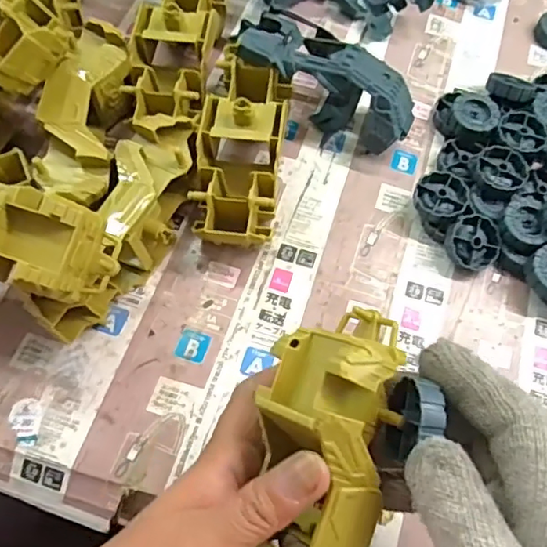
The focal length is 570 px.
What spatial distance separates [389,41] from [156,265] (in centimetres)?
28.3

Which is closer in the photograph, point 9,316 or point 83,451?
point 83,451

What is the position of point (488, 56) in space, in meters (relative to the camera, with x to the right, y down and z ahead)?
(0.190, -0.191, 0.496)

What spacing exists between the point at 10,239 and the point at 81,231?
3.7 centimetres

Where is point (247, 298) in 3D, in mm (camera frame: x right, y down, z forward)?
(-18, 17, 395)

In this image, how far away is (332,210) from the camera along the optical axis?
1.399 feet

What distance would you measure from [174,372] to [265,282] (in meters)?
0.087

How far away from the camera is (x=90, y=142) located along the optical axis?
396 mm

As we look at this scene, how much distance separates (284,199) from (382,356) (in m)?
0.214

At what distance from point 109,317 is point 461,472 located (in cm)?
25.6

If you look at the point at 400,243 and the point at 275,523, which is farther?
the point at 400,243

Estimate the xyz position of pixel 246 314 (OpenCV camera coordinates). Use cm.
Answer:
(-1.8, 2.8, 39.0)

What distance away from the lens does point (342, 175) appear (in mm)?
438

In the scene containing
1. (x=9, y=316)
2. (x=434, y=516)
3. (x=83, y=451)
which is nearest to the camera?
(x=434, y=516)

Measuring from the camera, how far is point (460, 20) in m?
0.513

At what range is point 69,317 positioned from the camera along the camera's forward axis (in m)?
0.369

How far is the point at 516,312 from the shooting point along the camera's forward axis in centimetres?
39.7

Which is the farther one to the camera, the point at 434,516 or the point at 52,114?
the point at 52,114

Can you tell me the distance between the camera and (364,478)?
0.237 m

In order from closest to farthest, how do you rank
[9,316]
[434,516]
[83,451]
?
[434,516], [83,451], [9,316]

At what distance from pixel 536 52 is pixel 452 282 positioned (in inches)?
9.84

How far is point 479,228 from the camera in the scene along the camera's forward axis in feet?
1.315

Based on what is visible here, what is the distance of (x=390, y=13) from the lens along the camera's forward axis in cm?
50.1
